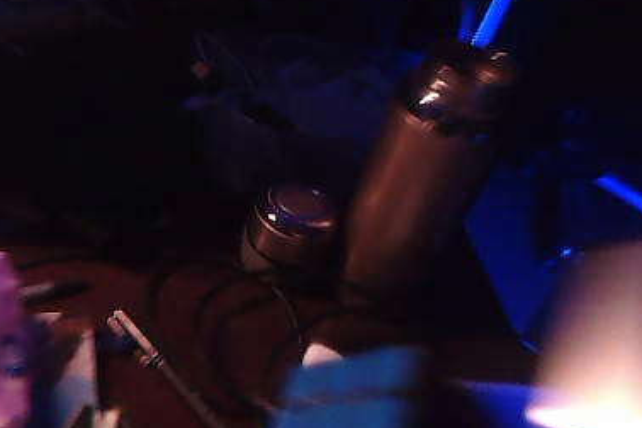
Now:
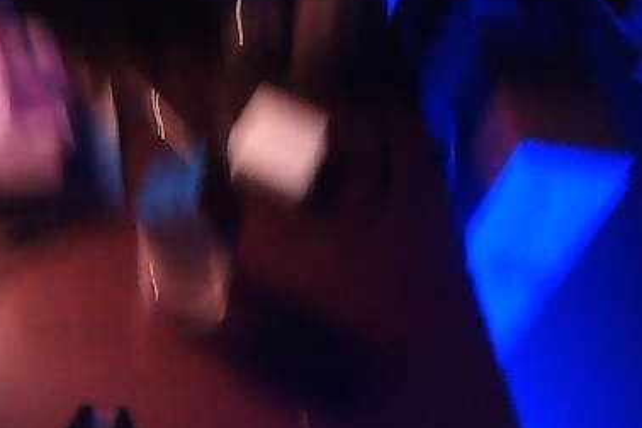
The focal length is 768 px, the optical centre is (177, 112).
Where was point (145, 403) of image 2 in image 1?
out of view
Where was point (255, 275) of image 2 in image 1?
out of view
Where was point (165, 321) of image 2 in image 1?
out of view
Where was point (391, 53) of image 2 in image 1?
[462, 257]
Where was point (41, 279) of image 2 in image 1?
out of view
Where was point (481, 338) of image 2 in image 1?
out of view
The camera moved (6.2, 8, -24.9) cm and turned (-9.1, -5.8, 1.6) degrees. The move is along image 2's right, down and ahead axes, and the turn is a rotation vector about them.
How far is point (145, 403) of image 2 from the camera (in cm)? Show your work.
In image 1: out of view, so can't triangulate
Depth ≈ 59.2 cm
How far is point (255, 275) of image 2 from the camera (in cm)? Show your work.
In image 1: out of view, so can't triangulate
Depth ≈ 67.6 cm
